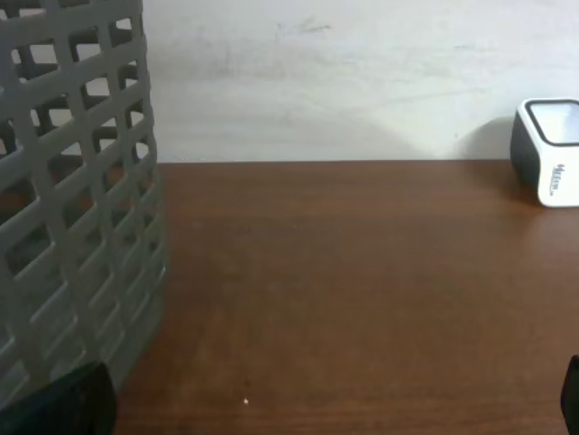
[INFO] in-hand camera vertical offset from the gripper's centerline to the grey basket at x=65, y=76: Up: 44 mm.
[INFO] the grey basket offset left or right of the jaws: Left: 116 mm.
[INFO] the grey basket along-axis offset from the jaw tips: 127 mm.
